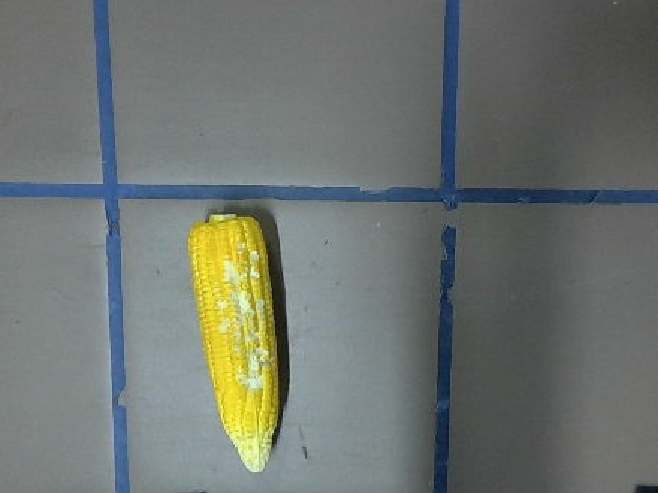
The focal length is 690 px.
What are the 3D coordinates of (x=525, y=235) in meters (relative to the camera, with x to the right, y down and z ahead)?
(0.140, -0.008, 0.486)

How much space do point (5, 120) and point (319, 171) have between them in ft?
0.729

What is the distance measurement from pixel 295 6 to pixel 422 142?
0.126m

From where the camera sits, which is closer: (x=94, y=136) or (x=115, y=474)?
(x=94, y=136)

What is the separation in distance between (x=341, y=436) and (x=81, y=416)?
7.69 inches

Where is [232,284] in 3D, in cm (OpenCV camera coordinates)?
(-6.5, 2.6, 47.0)

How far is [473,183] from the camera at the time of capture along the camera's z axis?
48.3cm

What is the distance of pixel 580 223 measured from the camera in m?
0.483

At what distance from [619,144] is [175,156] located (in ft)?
1.019

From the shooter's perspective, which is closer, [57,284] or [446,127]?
[446,127]

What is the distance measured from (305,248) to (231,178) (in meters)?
0.072

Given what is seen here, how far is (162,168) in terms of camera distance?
19.49 inches

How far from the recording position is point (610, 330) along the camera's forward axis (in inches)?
19.40

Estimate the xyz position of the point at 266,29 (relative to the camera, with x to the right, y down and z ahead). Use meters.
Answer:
(-0.042, -0.148, 0.476)

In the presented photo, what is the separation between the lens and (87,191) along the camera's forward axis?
0.501 m

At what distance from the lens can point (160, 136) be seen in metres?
0.492

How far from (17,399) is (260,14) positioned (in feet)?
1.096

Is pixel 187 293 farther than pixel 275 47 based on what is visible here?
Yes

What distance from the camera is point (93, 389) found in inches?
20.56

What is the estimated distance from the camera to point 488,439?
51.0 cm

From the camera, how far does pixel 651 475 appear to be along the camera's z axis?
1.663 ft
